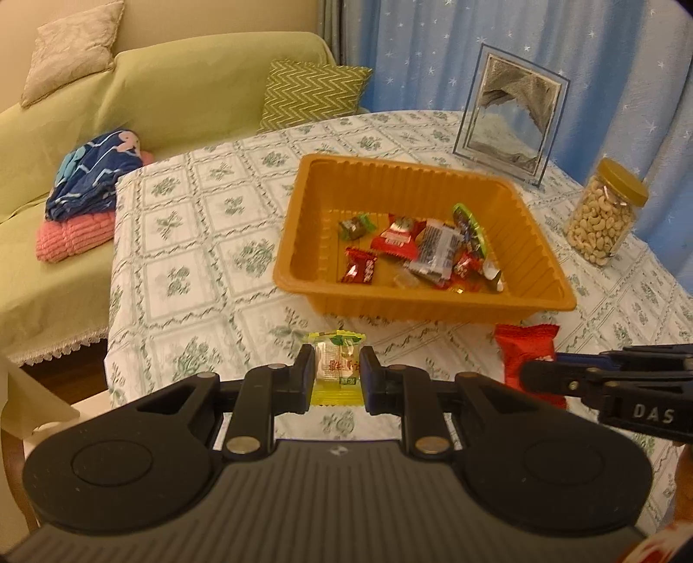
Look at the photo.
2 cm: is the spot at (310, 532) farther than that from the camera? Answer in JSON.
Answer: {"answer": true}
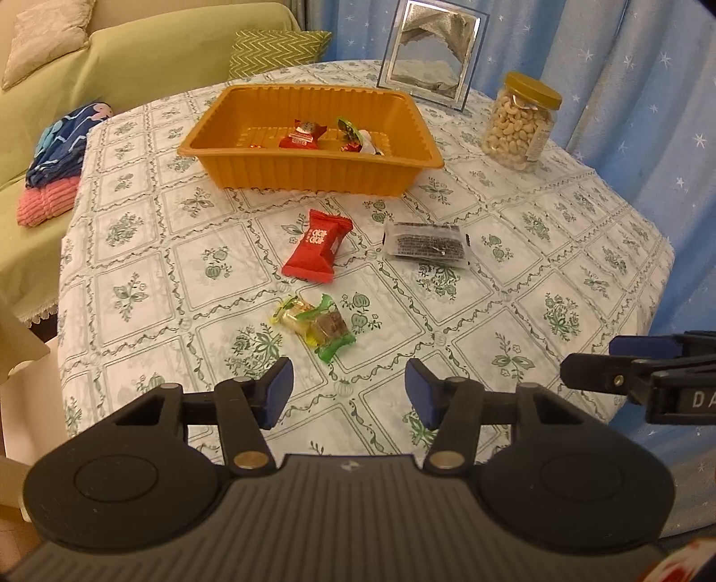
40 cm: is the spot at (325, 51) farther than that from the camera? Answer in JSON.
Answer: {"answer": true}
